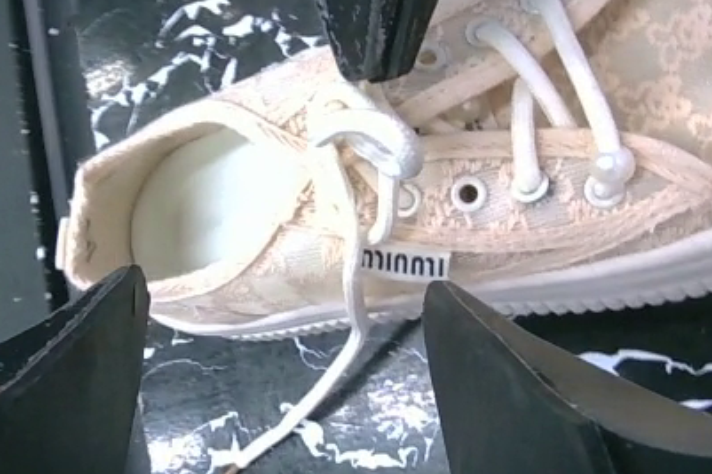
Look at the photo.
> Compute the depth of the shoe located at 611,132 in camera coordinates.
A) 19.7 inches
B) 6.1 inches
C) 10.9 inches
B)
